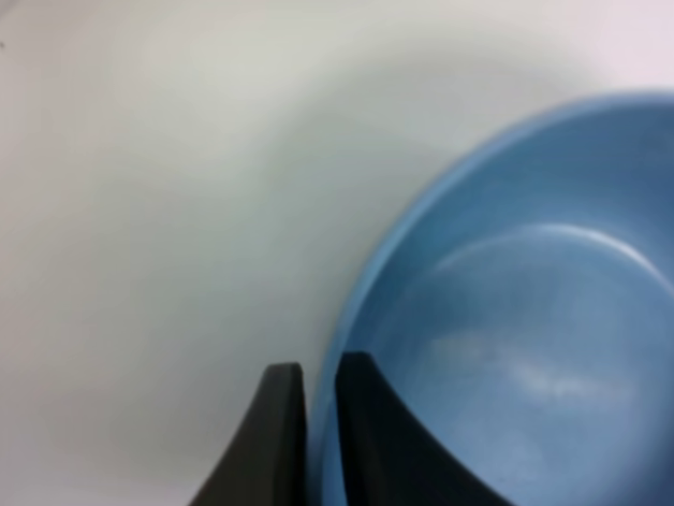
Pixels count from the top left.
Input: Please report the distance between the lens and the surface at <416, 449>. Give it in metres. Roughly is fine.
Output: approx. 0.08 metres
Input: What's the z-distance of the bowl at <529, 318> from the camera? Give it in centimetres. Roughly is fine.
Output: approx. 16 centimetres
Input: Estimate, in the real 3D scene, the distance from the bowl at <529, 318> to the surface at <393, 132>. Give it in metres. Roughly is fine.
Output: approx. 0.06 metres
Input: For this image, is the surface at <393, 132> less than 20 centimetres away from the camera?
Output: yes
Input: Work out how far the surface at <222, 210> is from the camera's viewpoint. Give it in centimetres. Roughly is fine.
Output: approx. 16 centimetres
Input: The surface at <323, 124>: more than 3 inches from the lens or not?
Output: yes
